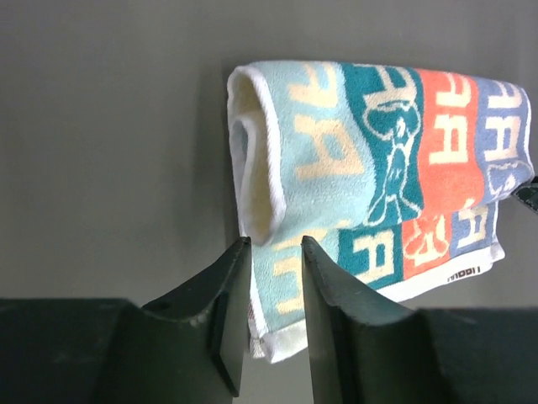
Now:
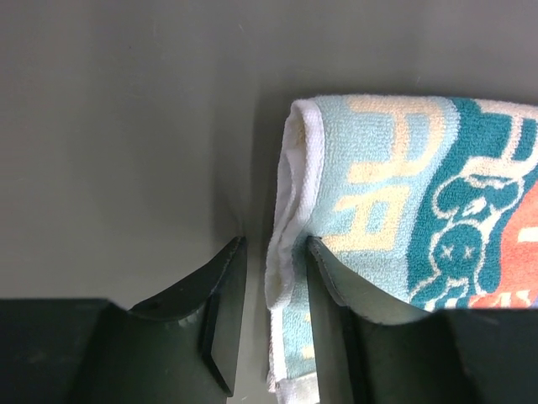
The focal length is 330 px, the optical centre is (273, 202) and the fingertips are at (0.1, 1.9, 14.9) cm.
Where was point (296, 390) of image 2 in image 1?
[279, 341]
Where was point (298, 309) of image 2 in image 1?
[265, 264]
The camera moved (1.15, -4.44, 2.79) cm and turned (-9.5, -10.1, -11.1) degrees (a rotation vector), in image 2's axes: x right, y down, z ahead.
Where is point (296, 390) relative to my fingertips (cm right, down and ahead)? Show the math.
Match in image 1: (279, 341)
Lens distortion: small
Corrected for the turn = (279, 341) rotated by (9.5, 10.1, 11.1) degrees = (315, 286)
Disparity in y = 286 - 390 = -104 px
Pixels from centre = 286 - 202 = 84 px
Depth = (focal length * move down - pixels from centre * move ahead) / disparity = (330 * (-4.44) - 84 * 2.79) / (-104) = (-1465.2 - 234.36) / (-104) = -1699.56 / (-104) = 16.3 cm
Right of the camera = (x - centre x) * depth / focal length = (296 - 273) * 16.3 / 330 = 1.1 cm
Down from the camera = (y - centre y) * depth / focal length = (390 - 202) * 16.3 / 330 = 9.3 cm
Offset = (right, down, depth) - fingertips = (1.1, 9.3, 16.3) - (0.1, 1.9, 14.9) = (1.0, 7.4, 1.4) cm
Between the fingers? no
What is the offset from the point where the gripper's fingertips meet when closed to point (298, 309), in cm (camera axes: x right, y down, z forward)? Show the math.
Match in image 1: (265, 264)
Lens distortion: small
Corrected for the turn = (265, 264) rotated by (9.5, 10.1, 11.1) degrees = (316, 212)
Disparity in y = 212 - 309 = -97 px
Pixels from centre = 212 - 202 = 10 px
Depth = (focal length * move down - pixels from centre * move ahead) / disparity = (330 * (-4.44) - 10 * 2.79) / (-97) = (-1465.2 - 27.9) / (-97) = -1493.1 / (-97) = 15.4 cm
Right of the camera = (x - centre x) * depth / focal length = (298 - 273) * 15.4 / 330 = 1.2 cm
Down from the camera = (y - centre y) * depth / focal length = (309 - 202) * 15.4 / 330 = 5.0 cm
Offset = (right, down, depth) - fingertips = (1.2, 5.0, 15.4) - (0.1, 1.9, 14.9) = (1.1, 3.1, 0.5) cm
Between the fingers? no
